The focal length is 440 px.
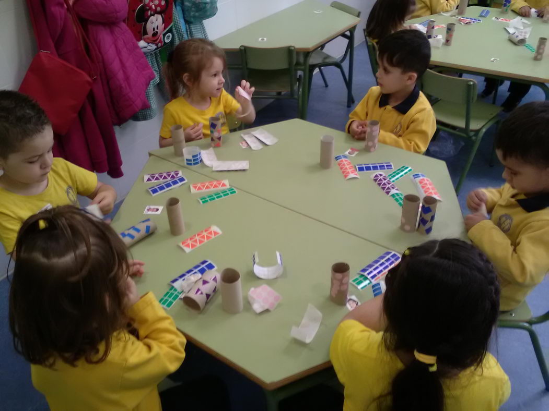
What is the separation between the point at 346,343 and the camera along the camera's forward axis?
44.3 inches

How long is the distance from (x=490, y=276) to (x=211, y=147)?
150 cm

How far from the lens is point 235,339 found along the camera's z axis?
1245 mm

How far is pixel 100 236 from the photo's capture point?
104cm

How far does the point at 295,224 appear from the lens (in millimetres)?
1664

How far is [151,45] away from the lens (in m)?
2.76

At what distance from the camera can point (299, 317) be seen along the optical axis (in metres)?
1.30

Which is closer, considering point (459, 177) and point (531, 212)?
point (531, 212)

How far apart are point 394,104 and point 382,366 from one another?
1.64 m

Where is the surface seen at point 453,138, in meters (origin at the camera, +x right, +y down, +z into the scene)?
(1.52, -0.57, 3.76)

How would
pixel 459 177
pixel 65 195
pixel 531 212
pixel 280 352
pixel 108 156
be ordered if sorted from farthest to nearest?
pixel 459 177 → pixel 108 156 → pixel 65 195 → pixel 531 212 → pixel 280 352

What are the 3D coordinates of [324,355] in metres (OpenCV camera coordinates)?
(0.13, 0.41, 1.20)

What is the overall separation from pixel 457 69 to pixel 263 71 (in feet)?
4.95

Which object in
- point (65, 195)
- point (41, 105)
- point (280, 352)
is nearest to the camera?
point (280, 352)

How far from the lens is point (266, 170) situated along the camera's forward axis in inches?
78.5

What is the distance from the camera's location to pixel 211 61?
2301mm

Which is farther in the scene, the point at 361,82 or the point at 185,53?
the point at 361,82

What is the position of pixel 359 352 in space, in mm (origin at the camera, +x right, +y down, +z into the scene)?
(208, 363, 1089)

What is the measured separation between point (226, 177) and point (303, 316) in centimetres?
85

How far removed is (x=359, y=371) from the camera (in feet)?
3.56

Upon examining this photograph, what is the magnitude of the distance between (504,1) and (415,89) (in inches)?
103

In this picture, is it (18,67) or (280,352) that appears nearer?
(280,352)

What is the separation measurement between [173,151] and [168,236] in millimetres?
649
